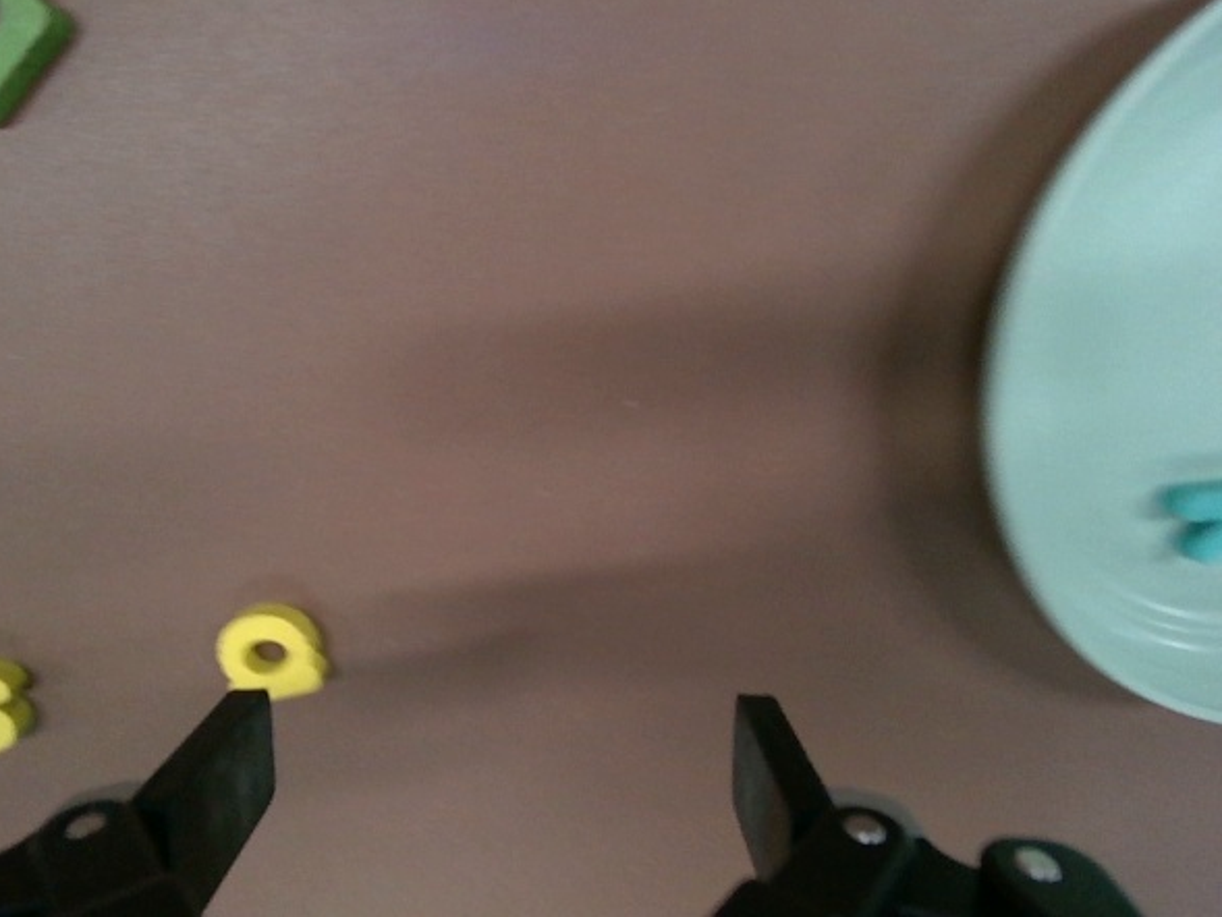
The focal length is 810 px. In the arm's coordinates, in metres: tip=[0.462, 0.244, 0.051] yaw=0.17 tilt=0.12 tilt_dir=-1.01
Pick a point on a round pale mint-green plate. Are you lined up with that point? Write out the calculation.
Round pale mint-green plate: pixel (1104, 355)
Going straight down, the gripper lands at: (512, 594)
Gap right in the picture: about 0.153 m
Gap up in the picture: about 0.065 m
Picture right, in the arm's axes = (cos(yaw), sin(yaw)) = (cos(0.17), sin(0.17)) = (0.986, 0.169)
Picture up, in the arm's axes = (-sin(yaw), cos(yaw)) = (-0.169, 0.986)
Move = gap right * picture right + gap up * picture up = 0.153 * (0.986, 0.169) + 0.065 * (-0.169, 0.986) = (0.140, 0.090) m
New position = tip + move = (0.462, 0.244) + (0.140, 0.090) = (0.602, 0.334) m
Distance to move = sqrt(0.140^2 + 0.090^2) = 0.166 m
Lined up (within 0.02 m)? 0.166 >= 0.02, so no
